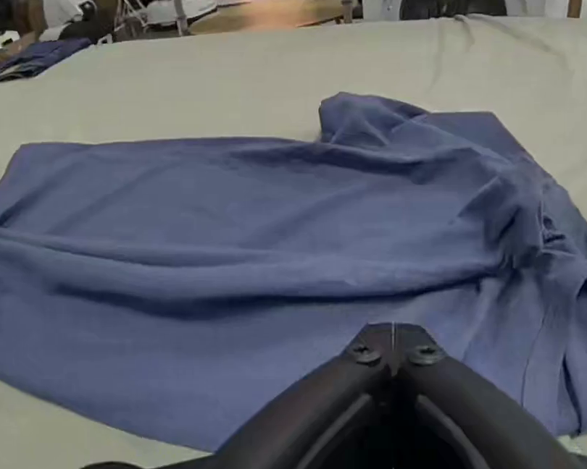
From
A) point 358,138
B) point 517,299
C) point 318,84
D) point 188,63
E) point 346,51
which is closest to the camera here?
point 517,299

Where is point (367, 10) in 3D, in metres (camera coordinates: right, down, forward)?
(0.213, -0.699, 1.143)

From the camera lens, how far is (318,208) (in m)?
0.333

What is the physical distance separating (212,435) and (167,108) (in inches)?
19.09

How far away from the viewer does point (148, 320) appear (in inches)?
11.14

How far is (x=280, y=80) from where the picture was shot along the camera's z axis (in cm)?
59.1

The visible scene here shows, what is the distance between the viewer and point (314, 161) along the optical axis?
0.374 meters

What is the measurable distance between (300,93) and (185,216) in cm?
27.4

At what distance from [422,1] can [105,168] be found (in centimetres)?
109.3

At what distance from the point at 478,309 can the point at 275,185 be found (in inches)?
8.12

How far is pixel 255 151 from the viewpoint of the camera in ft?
1.311

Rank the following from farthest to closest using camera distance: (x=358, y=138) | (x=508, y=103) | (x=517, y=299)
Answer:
(x=508, y=103)
(x=358, y=138)
(x=517, y=299)

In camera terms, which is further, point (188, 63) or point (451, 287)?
point (188, 63)

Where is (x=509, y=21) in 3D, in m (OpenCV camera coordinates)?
(0.426, -0.423, 0.665)

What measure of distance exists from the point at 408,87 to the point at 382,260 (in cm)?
31.6

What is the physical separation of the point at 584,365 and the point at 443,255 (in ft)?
0.390

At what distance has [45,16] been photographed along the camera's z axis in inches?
154.13

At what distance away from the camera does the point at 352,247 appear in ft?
0.970

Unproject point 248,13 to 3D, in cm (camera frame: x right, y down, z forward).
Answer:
(-24.1, -98.1, 169.1)

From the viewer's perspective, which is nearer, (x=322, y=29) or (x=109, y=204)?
(x=109, y=204)

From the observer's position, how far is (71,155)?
0.488 m

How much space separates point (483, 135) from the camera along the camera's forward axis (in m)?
0.343
